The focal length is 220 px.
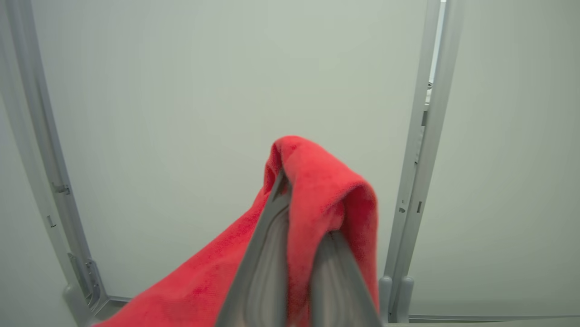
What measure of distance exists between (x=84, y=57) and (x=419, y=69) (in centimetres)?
82.5

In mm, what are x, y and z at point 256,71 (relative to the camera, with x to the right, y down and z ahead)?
(-80, -204, 531)

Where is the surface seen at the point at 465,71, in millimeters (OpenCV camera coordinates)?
(409, -197, 504)

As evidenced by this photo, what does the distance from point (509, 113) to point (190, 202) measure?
868 mm

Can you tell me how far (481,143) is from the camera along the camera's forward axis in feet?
1.785

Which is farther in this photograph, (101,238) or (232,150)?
(101,238)

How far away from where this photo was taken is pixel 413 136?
0.553 m

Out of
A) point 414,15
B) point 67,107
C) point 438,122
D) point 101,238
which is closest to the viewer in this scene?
point 414,15

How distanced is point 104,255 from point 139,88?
1.925 feet

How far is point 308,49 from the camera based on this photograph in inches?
20.12

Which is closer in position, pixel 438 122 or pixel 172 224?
pixel 438 122

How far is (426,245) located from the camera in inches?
24.94

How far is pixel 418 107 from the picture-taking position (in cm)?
53.3

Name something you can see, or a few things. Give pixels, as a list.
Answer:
- red garment [326, 181]

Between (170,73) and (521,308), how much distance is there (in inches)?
49.99

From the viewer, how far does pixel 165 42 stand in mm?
523

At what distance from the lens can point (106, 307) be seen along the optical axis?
28.82 inches

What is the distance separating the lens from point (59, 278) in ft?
1.898
